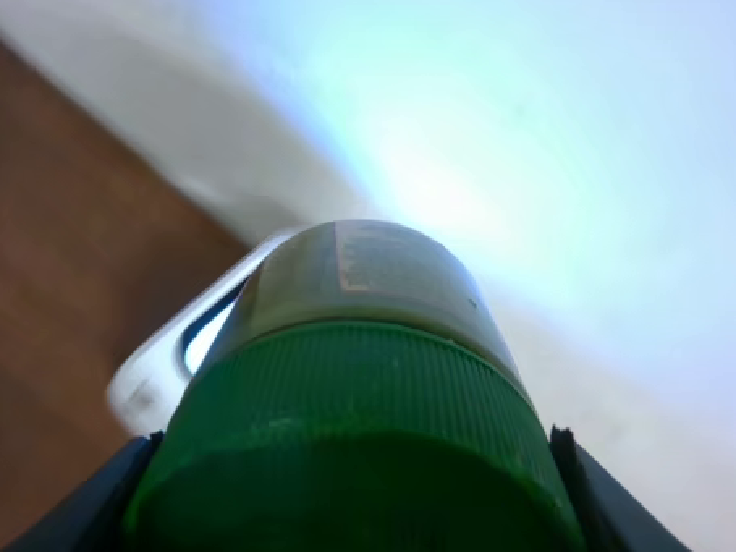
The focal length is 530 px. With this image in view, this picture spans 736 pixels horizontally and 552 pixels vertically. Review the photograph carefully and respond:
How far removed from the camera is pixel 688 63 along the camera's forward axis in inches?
6.69

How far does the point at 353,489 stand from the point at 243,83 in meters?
0.242

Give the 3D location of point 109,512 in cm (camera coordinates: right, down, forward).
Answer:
(-3.5, 3.2, 6.8)

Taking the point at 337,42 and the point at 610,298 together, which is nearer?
the point at 337,42

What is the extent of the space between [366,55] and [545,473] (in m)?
0.192

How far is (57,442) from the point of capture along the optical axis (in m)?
0.260

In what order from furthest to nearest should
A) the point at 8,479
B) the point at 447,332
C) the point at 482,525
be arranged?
the point at 8,479, the point at 447,332, the point at 482,525

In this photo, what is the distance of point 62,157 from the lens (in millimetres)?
320

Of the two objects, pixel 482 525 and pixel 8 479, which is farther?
pixel 8 479

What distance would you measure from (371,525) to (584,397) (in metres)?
0.266

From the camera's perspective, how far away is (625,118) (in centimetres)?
19.0

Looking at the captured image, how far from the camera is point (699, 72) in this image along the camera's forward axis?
170mm

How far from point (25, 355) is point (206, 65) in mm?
180

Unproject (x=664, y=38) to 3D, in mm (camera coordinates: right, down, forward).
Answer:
(93, -75, 168)

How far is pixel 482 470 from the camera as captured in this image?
0.223 ft

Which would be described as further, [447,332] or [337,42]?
[337,42]

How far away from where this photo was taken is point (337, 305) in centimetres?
8.7

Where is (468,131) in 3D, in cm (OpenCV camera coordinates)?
(4.2, -6.1, 22.3)

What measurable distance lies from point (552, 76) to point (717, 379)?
0.162 m

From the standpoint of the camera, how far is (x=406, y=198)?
26.4cm

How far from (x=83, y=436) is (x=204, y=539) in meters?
0.242

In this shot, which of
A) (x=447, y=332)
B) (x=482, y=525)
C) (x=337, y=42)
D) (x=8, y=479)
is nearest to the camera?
(x=482, y=525)

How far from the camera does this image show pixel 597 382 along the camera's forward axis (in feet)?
0.942
